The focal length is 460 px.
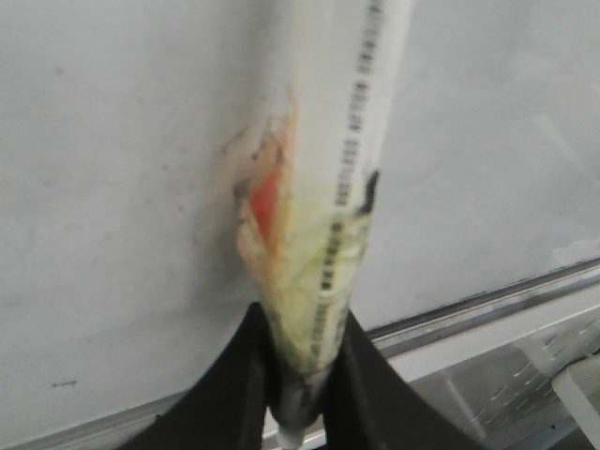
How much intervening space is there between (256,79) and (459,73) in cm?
4.6

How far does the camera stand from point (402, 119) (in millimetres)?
101

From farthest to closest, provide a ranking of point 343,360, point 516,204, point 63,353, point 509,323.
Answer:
point 509,323 → point 516,204 → point 63,353 → point 343,360

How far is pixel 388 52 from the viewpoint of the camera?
0.074 meters

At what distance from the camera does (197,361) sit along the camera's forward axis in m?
0.139

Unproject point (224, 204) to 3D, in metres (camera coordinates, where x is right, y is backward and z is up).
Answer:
(-0.016, -0.097, 0.000)

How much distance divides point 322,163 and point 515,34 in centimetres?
5.5

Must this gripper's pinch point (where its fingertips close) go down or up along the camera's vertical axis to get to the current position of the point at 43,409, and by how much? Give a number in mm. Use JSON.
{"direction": "down", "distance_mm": 21}

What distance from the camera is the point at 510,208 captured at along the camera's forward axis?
0.150m

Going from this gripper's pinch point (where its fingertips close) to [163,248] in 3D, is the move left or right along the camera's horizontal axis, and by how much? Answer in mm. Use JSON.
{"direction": "left", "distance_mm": 29}

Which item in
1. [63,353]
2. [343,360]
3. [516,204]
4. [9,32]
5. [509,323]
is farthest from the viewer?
[509,323]

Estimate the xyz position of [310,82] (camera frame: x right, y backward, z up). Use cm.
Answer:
(0.2, -7.6, 2.0)

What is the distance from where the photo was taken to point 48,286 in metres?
0.094

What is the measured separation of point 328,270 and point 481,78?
0.056m

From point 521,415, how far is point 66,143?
586mm

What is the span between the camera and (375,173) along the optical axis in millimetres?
79

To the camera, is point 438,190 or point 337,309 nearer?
point 337,309

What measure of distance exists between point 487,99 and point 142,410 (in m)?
0.133

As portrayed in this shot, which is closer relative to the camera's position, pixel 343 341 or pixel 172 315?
pixel 343 341

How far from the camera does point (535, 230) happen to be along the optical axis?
0.170m

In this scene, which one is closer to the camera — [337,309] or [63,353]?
[337,309]

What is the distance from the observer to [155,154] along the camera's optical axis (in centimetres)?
8.2

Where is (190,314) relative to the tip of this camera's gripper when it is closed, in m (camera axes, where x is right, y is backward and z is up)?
(-0.028, -0.004, 0.005)

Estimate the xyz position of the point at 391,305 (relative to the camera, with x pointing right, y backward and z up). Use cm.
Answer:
(3.2, -16.5, -3.5)

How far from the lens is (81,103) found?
0.071m

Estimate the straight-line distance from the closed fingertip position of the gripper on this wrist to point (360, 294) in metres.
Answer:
0.040
